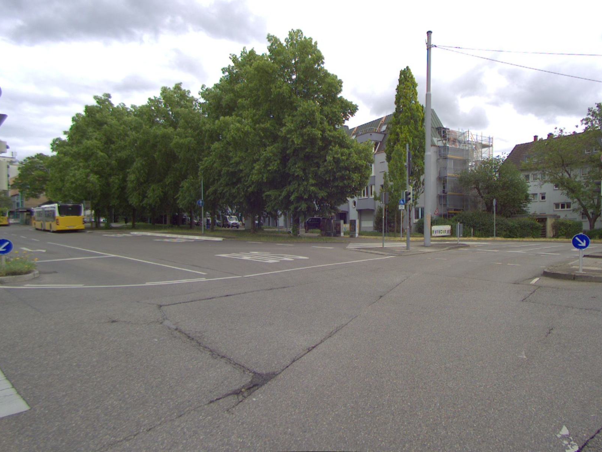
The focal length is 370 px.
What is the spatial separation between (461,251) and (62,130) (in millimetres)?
50652

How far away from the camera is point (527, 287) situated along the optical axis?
825 cm

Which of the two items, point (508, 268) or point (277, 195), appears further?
point (277, 195)

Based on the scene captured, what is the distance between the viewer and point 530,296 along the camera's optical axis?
7.35m

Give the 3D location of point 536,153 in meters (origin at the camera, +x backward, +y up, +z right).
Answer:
(-51.47, 10.04, 33.80)

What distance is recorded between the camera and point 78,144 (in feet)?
140

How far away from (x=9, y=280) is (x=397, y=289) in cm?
988

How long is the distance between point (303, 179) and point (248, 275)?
50.3ft

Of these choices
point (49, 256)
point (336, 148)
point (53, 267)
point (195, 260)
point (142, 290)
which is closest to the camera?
point (142, 290)

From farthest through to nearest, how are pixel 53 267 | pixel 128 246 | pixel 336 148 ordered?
pixel 336 148, pixel 128 246, pixel 53 267

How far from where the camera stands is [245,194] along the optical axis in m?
30.2

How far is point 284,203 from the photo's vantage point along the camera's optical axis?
2632cm

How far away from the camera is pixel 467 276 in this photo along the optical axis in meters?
9.78

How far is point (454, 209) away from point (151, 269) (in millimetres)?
37571

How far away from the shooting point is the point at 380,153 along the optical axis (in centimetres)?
4562

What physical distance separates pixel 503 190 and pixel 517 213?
948 centimetres

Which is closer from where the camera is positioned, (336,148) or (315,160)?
(336,148)

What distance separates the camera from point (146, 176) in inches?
1710

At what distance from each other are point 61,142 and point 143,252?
34.2 metres

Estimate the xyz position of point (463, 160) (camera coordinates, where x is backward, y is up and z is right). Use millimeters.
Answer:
(-42049, 7280, 18888)

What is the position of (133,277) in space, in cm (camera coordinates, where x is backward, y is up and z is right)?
(-1003, -130, -441)

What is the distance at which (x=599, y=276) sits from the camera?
9298 mm

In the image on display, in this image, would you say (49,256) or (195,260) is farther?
(49,256)
